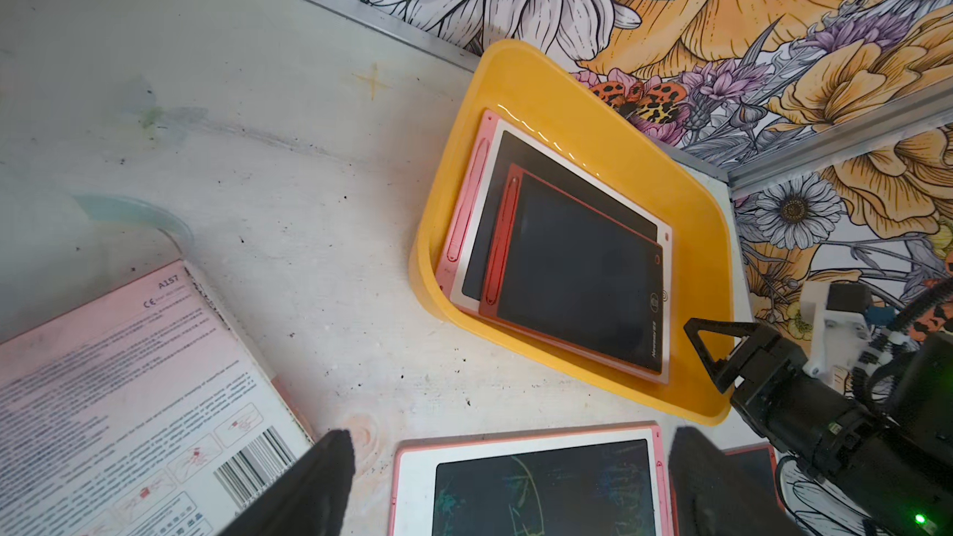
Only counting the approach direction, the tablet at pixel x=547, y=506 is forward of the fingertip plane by 12.1 centimeters.
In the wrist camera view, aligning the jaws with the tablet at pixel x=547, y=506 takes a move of 2.6 centimeters to the right and 23.6 centimeters down.
